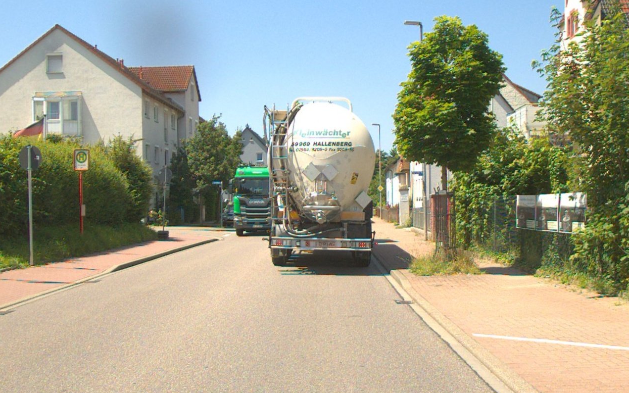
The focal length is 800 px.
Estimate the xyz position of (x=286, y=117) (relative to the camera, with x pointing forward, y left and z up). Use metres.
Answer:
(17.93, 0.63, 1.69)

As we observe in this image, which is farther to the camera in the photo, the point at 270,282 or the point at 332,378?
the point at 270,282

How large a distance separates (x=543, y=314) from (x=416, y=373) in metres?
4.08

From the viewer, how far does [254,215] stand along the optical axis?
1574 inches

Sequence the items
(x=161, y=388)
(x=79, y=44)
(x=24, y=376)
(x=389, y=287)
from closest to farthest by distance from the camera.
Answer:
1. (x=161, y=388)
2. (x=24, y=376)
3. (x=389, y=287)
4. (x=79, y=44)

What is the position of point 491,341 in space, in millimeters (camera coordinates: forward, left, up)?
(9051, -2004, -1569)

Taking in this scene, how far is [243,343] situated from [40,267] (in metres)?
11.8

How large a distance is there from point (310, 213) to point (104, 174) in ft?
41.1

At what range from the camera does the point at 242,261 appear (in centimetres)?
2194

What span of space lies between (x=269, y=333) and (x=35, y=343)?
2742 millimetres

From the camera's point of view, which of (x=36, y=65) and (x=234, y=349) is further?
(x=36, y=65)

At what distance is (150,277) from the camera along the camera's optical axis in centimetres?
1773

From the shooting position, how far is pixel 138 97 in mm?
50527

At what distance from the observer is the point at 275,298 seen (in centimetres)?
1333

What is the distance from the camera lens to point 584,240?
1386 cm

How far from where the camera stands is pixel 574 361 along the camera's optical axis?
25.7 ft

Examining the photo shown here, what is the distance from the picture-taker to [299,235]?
18.0 metres

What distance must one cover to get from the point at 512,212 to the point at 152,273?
9454 mm

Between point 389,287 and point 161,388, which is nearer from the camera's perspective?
point 161,388

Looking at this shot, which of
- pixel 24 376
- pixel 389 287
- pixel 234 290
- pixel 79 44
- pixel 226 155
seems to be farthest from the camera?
pixel 226 155

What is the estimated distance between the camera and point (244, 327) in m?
10.0

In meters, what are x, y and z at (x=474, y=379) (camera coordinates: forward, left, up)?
(7.24, -1.45, -1.58)

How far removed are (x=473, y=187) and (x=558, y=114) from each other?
8.96 metres
